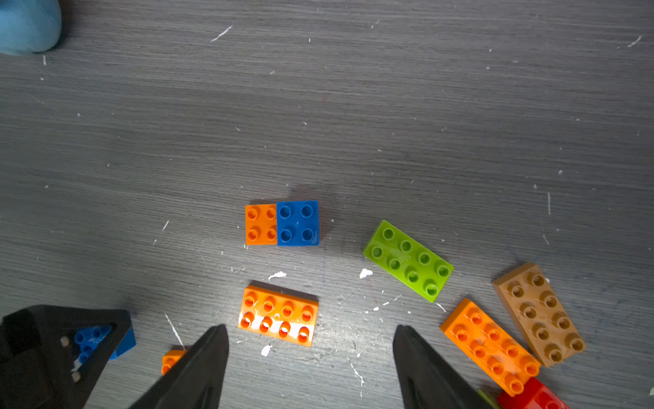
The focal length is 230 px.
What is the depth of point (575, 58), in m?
0.18
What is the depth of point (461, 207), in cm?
18.4
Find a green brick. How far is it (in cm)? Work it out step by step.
Pixel: (393, 250)
Opposite edges: (372, 237), (443, 285)
Size in pixels = sqrt((443 - 372)^2 + (285 - 237)^2) = 86 px
Actual size ≈ 6.4 cm
Depth = focal length * actual size / size in pixels = 230 * 6.4 / 86 = 17.1 cm
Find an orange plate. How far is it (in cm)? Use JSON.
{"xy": [260, 213], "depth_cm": 19.0}
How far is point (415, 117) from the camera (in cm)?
19.1
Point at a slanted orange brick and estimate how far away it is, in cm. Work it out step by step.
Pixel: (468, 327)
Opposite edges: (476, 363), (505, 332)
Size in pixels = sqrt((505 - 476)^2 + (363 - 332)^2) = 42 px
Actual size ≈ 3.0 cm
Depth = focal length * actual size / size in pixels = 230 * 3.0 / 42 = 16.4 cm
